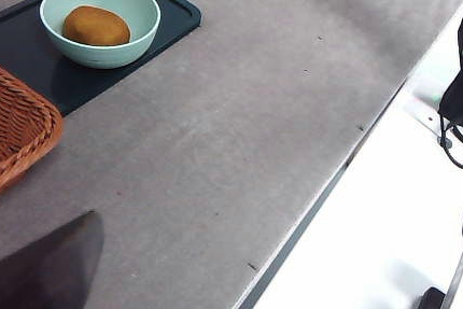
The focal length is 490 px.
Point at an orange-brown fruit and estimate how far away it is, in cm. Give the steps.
Position in the image: (97, 26)
Opposite edges: (65, 20), (129, 33)
Span in the image = sqrt((129 - 65)**2 + (33 - 20)**2) = 65 px
Physical span ~ 6.7 cm
Distance = focal length * physical span / span in the image = 490 * 6.7 / 65 = 50.5 cm
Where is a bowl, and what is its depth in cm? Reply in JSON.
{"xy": [106, 55], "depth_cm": 50.7}
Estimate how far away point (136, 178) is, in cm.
46.6
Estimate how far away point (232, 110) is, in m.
0.550
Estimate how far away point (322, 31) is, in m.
0.685
